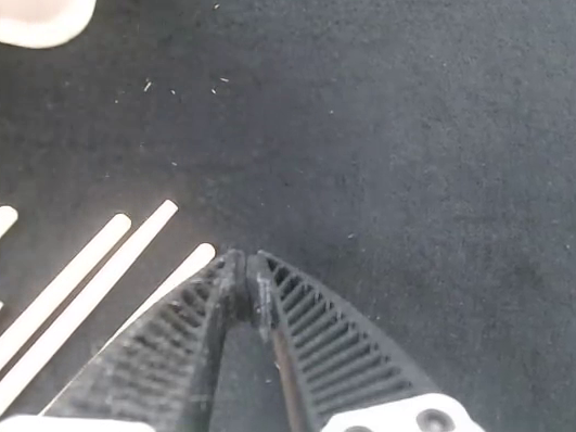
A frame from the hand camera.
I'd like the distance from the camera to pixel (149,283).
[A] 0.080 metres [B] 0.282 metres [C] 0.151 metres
[C]
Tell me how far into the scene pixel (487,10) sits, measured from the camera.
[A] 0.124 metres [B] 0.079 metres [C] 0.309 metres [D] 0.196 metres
[D]
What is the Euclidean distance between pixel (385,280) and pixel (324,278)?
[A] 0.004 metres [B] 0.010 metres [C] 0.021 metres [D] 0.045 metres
[C]
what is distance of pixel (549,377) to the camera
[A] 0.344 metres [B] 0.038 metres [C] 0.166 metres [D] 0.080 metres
[C]
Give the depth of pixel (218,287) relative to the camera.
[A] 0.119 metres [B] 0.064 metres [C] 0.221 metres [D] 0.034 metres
[A]
